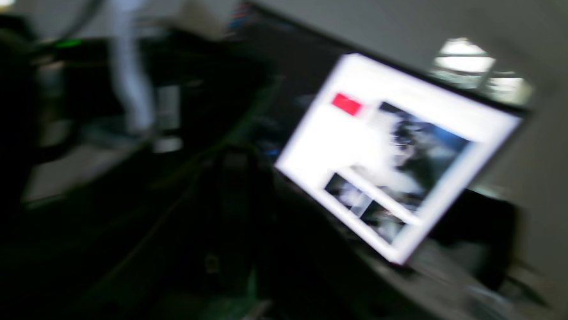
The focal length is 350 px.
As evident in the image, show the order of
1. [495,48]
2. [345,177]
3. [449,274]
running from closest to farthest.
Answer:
1. [345,177]
2. [449,274]
3. [495,48]

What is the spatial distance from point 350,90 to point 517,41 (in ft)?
4.881

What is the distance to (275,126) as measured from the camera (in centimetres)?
81.8

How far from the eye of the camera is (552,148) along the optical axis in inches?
82.89

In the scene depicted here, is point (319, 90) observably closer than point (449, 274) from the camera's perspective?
Yes

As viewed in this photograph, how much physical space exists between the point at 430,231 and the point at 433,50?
4.307 ft

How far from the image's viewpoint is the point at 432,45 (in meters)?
1.674

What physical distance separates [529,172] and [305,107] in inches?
74.63

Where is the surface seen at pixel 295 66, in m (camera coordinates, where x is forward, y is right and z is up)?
(0.810, 0.022, 0.209)

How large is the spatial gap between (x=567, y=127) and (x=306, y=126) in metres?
1.965

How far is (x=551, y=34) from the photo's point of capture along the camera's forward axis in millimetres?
1821

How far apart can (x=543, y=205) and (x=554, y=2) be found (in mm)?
1136

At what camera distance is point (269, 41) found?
2.768ft

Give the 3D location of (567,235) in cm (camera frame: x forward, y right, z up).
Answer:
(227.3, 169.3, -45.7)

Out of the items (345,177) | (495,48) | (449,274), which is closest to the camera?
(345,177)

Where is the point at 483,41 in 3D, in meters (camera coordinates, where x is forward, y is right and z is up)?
(1.745, 0.903, 0.540)

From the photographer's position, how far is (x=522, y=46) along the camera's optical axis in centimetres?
181.1

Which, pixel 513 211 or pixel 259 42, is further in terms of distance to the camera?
pixel 513 211

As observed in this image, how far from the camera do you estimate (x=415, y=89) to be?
2.139 feet

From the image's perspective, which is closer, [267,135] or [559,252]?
[267,135]

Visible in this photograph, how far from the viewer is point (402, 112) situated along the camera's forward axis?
0.657m

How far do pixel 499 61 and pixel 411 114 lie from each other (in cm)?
146.2

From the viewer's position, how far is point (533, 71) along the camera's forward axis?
1.881m
